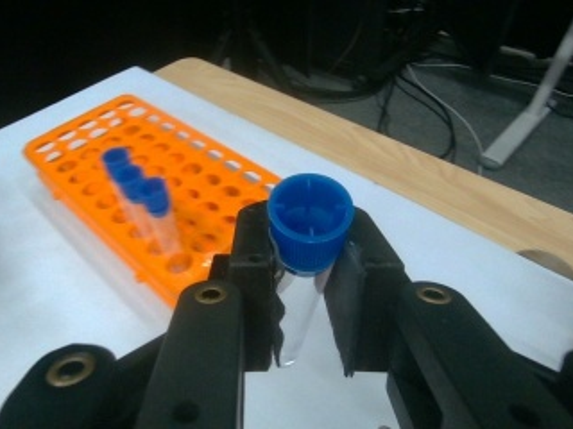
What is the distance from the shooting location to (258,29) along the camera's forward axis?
1.47 m

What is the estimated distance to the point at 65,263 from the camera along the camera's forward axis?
31.3 centimetres

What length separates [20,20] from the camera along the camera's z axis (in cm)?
81.8

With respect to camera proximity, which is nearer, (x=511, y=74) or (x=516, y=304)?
(x=516, y=304)

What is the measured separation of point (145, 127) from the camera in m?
0.36

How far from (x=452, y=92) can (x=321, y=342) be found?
1670 mm

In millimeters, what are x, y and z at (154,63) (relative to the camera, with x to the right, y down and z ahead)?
(-456, -523, 1313)

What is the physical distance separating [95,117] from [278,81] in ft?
4.05

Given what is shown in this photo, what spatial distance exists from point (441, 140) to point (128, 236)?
1.40 meters

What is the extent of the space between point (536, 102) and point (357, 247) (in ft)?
5.48

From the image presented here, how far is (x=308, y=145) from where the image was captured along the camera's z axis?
0.45 meters

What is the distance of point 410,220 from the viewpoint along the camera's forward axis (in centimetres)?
34.1

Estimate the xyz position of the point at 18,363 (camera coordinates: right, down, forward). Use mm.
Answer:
(-184, 103, 255)

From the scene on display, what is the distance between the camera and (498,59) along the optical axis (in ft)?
6.00

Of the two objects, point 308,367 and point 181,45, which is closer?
point 308,367

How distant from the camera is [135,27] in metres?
1.18

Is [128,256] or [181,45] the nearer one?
[128,256]
